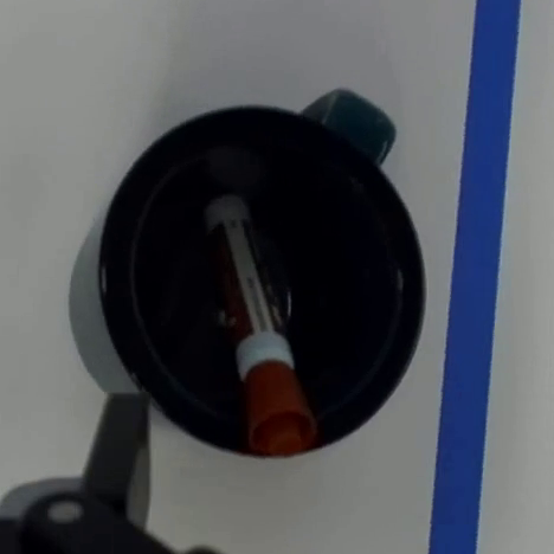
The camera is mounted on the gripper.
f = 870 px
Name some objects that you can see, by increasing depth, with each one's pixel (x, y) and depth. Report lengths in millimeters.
1. orange marker: [281, 420]; 240 mm
2. dark mug: [340, 245]; 298 mm

